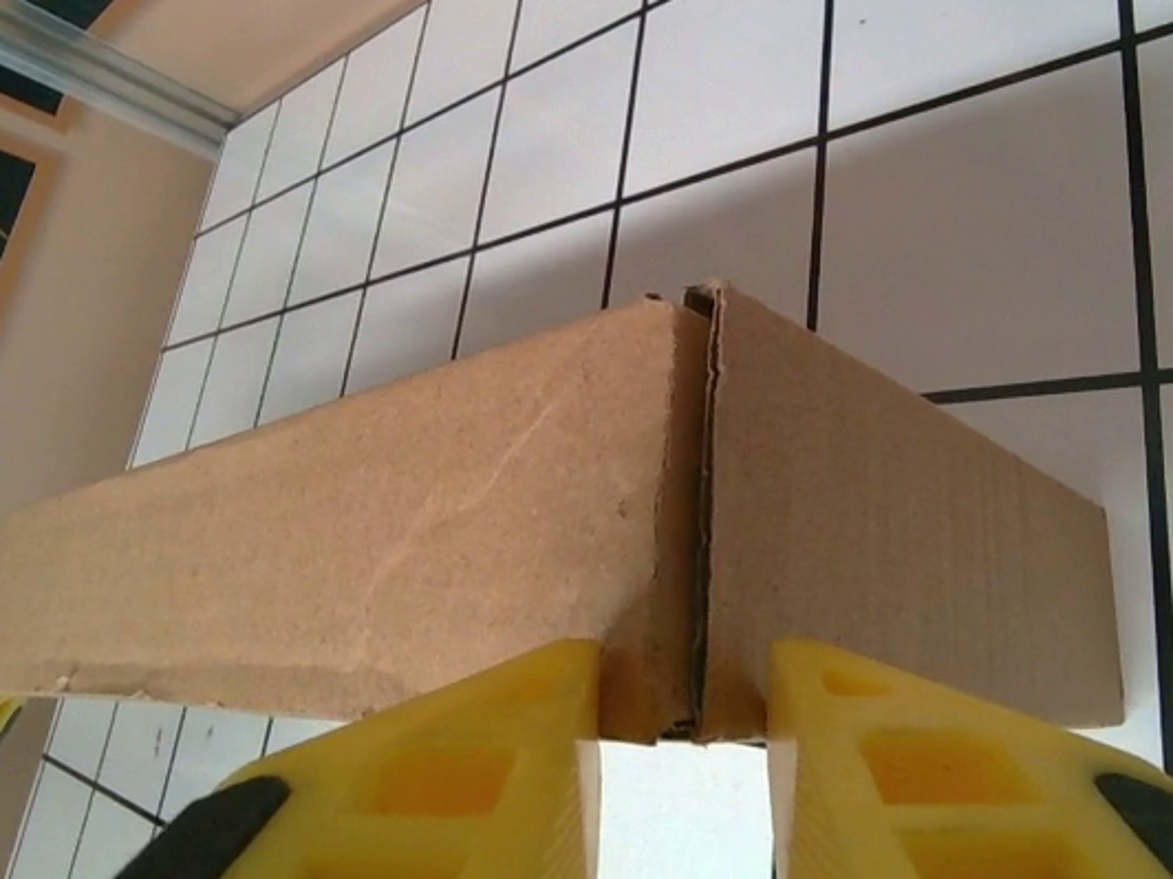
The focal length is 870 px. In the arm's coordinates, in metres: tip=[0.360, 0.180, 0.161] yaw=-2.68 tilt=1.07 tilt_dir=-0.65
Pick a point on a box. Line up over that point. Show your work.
Box: pixel (686, 485)
Where the gripper would land: (688, 689)
Gap right in the image ≈ 0.004 m
Gap up in the image ≈ 0.021 m
Image right, in the arm's axes = (cos(yaw), sin(yaw)) = (cos(-2.68), sin(-2.68)) = (-0.895, -0.445)
Image up, in the arm's axes = (-sin(yaw), cos(yaw)) = (0.445, -0.895)
Move = gap right · image right + gap up · image up = 0.004 · (-0.895, -0.445) + 0.021 · (0.445, -0.895) = (0.006, -0.021) m
Target = tip + move = (0.360, 0.180) + (0.006, -0.021) = (0.366, 0.159) m
Length of the move = √(0.006² + (-0.021)²) = 0.022 m
Already lined up (within 0.02 m)? 0.022 ≥ 0.02, so no
